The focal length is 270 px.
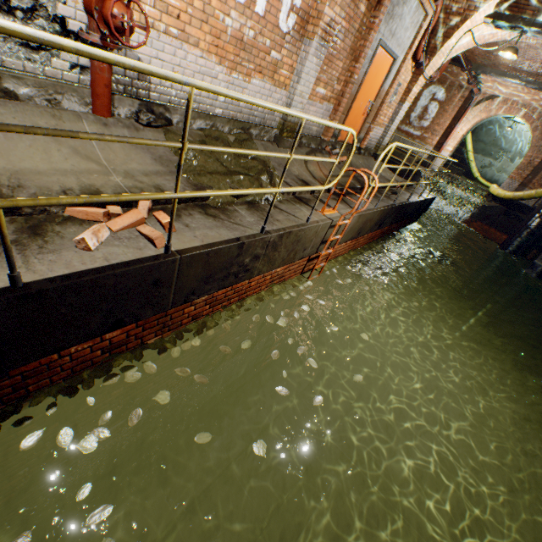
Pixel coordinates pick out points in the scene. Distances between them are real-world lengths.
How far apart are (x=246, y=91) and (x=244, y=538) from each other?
785 centimetres

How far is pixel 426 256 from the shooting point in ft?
51.5

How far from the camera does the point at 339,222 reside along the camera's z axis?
4391 mm

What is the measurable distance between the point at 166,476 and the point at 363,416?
550 centimetres

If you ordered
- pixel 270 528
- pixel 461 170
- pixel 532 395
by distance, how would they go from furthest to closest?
pixel 461 170
pixel 532 395
pixel 270 528

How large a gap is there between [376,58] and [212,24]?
4598 millimetres

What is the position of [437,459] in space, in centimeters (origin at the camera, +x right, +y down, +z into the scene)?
(478, 541, 779)

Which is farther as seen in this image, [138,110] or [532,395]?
[532,395]

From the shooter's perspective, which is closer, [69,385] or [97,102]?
[69,385]

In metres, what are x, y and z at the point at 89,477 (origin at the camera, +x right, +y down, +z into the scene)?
(-2.69, 3.06, 4.02)

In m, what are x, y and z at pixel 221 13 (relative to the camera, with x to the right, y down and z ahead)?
(-0.65, -3.39, 3.57)

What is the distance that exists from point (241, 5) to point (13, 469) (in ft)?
19.9

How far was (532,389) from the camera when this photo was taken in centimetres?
1151

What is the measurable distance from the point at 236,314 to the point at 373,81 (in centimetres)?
691

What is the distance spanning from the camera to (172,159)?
11.7ft

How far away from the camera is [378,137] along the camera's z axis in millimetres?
9125

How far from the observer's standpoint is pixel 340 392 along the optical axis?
806 centimetres

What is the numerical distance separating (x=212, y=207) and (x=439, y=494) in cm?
907

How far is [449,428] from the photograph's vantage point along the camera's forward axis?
8.77 metres

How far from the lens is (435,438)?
8.33 m

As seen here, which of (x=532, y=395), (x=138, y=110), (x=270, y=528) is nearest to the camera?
(x=138, y=110)

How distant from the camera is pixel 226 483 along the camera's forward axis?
5.34m

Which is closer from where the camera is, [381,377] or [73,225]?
[73,225]
